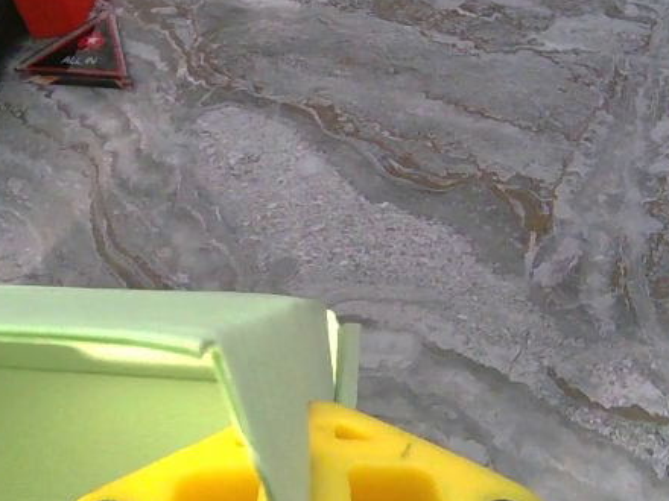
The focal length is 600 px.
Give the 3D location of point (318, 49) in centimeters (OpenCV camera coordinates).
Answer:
(-0.9, -10.7, 31.0)

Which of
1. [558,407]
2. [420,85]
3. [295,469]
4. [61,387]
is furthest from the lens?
[420,85]

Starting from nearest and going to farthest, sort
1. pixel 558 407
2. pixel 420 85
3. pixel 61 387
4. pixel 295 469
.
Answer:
pixel 295 469 < pixel 558 407 < pixel 61 387 < pixel 420 85

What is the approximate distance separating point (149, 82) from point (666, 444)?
0.272 meters

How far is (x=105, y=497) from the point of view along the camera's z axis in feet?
0.218

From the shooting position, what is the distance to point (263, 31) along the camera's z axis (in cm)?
32.2

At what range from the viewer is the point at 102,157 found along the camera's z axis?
27.3 centimetres

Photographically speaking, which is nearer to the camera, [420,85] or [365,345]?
[365,345]

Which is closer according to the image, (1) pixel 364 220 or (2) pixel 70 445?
(2) pixel 70 445

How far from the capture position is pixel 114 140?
279 mm

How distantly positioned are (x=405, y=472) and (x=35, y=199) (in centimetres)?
24.1

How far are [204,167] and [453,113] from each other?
4.64 inches

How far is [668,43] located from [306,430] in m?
0.300

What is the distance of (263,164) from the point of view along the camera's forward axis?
265 mm

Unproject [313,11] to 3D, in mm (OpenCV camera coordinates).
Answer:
(-12, -136, 330)

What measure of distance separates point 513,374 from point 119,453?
13.6 cm

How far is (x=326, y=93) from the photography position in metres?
0.289

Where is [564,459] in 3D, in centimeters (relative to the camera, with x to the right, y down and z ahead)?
(7.0, 6.3, 18.8)

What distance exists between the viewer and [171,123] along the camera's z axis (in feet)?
0.929

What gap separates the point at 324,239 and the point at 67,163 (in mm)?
132

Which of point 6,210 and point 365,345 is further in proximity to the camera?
point 6,210

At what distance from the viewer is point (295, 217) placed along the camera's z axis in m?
0.247

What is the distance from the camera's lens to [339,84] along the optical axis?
0.293 m
